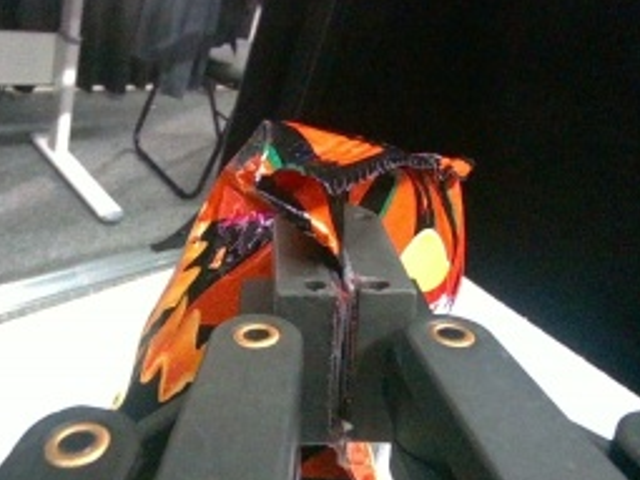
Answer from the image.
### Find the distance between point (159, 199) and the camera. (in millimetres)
Close to 1663 mm.

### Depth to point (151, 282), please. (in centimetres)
The camera is 42.2 cm from point (151, 282).

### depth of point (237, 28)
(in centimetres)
Roughly 154.5 cm from the viewpoint.

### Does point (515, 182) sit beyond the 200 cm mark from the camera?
no

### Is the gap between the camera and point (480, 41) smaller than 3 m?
yes

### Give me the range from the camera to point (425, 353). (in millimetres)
73 mm, roughly.

